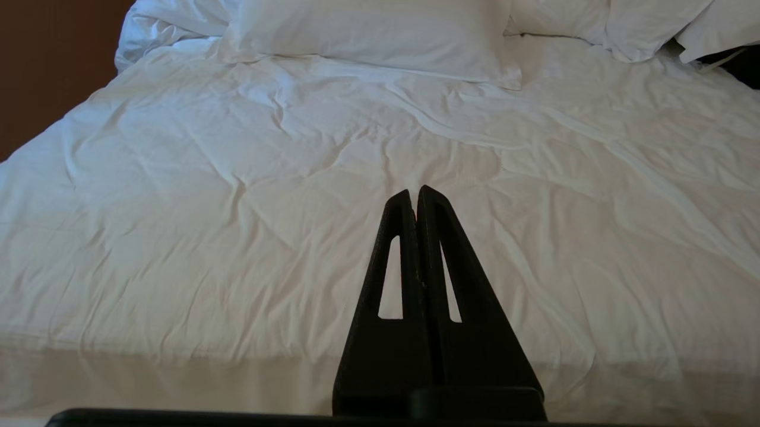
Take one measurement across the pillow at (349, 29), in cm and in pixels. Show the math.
Real span: about 74.0 cm
Opposite edges: (233, 19), (503, 44)
Span in pixels = sqrt((503 - 233)^2 + (44 - 19)^2) = 271 px
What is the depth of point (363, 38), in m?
0.96
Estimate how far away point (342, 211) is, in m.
0.59
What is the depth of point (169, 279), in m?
0.51
